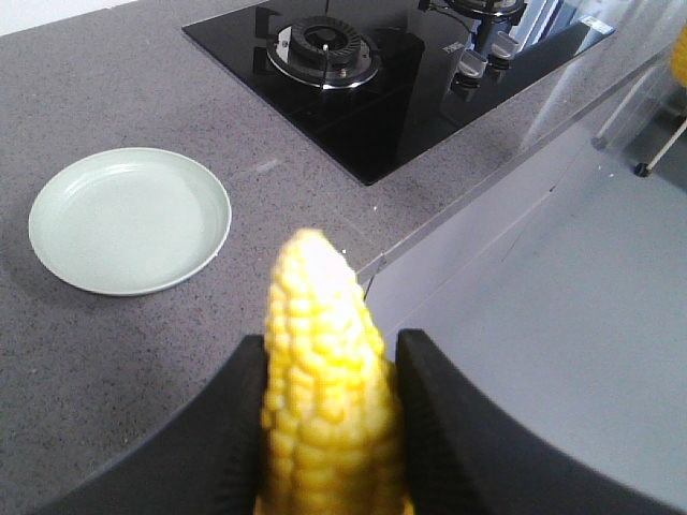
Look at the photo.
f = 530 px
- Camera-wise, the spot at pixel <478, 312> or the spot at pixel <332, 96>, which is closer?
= spot at pixel <332, 96>
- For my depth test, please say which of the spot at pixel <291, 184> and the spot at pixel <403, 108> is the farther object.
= spot at pixel <403, 108>
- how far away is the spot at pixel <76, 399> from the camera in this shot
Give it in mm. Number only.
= 460
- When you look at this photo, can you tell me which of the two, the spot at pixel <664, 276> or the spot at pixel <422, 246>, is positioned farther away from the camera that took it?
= spot at pixel <664, 276>
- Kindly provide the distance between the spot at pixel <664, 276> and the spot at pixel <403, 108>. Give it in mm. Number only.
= 1529
